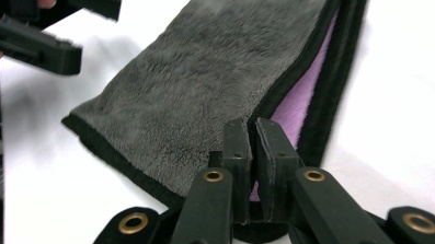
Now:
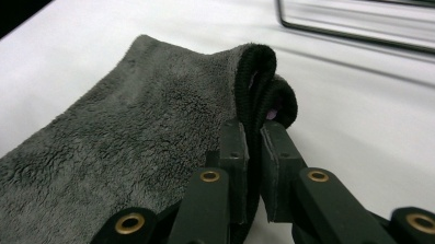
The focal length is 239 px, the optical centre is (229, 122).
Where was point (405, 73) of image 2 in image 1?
out of view
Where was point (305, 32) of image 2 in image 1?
out of view
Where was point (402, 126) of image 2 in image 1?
out of view
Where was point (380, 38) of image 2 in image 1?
out of view
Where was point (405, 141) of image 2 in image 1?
out of view
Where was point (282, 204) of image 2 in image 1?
on the gripper
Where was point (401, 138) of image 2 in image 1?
out of view
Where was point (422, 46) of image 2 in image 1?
out of view
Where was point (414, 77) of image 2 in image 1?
out of view
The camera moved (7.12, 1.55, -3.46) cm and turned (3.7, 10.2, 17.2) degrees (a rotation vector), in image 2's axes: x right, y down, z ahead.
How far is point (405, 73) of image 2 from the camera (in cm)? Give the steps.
Same point in image 1: out of view, so can't triangulate
Depth ≈ 15.1 cm
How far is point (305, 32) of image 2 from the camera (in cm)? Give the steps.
Same point in image 1: out of view, so can't triangulate
Depth ≈ 19.4 cm
